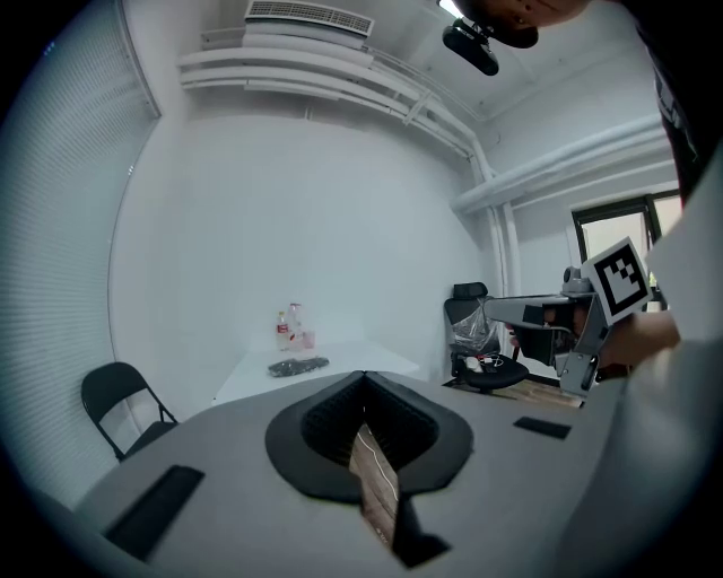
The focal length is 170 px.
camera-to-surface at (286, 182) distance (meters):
1.05
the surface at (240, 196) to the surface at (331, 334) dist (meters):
1.14
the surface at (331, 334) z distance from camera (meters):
1.14
